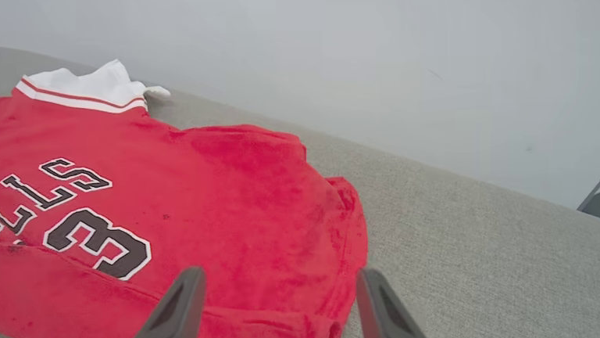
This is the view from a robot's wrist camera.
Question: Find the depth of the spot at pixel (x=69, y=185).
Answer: around 0.309 metres

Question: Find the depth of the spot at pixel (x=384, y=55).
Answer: around 0.555 metres

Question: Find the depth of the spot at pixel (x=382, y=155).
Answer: around 0.421 metres

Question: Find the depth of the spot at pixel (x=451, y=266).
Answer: around 0.284 metres

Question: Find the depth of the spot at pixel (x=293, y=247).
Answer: around 0.267 metres

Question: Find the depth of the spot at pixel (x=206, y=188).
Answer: around 0.314 metres

